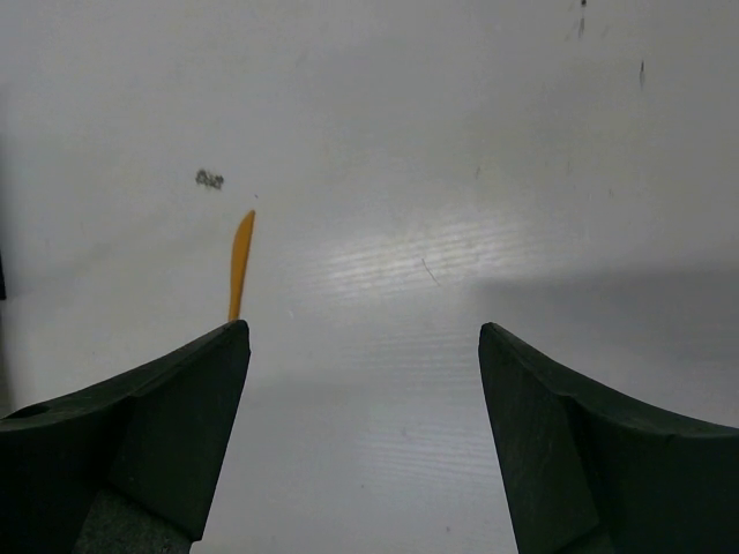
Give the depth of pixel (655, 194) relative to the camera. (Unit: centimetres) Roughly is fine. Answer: Approximately 21 cm.
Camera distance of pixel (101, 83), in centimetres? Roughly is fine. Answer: Approximately 39 cm.
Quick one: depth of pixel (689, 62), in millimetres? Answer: Approximately 198 mm.
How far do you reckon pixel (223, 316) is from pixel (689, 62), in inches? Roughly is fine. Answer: Approximately 13 in.
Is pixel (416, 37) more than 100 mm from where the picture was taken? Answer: Yep.
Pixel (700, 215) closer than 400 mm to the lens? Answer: Yep.
